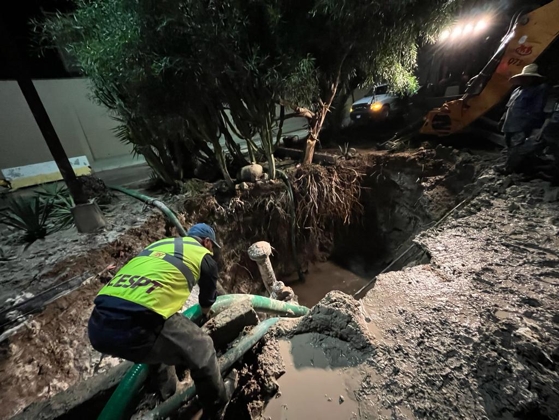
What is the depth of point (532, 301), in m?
1.518
